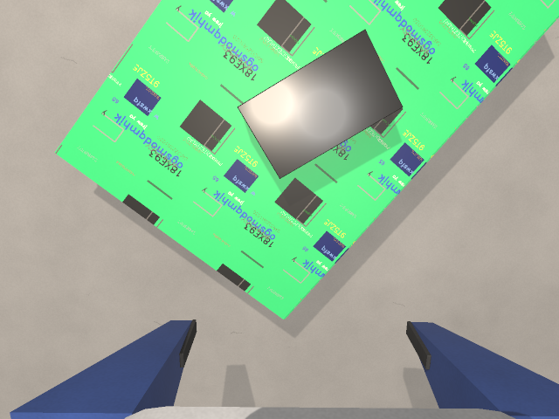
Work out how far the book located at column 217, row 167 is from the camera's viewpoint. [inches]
Approximately 6.9 inches.

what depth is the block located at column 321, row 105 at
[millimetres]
Approximately 155 millimetres.

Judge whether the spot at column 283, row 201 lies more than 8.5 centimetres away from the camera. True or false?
True.

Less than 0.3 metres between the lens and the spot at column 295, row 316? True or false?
True.

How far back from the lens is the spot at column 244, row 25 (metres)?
Approximately 0.163 metres.

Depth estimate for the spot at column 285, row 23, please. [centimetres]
Approximately 16.3 centimetres.

